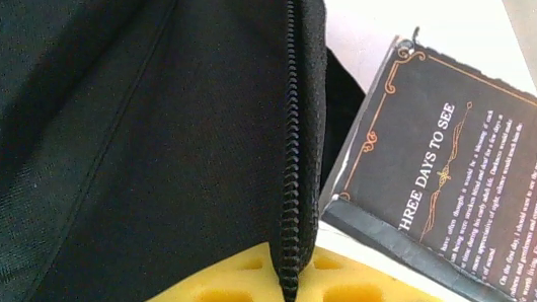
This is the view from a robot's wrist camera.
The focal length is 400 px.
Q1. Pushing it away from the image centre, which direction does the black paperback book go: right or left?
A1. Right

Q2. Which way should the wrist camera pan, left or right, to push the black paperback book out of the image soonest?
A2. Left

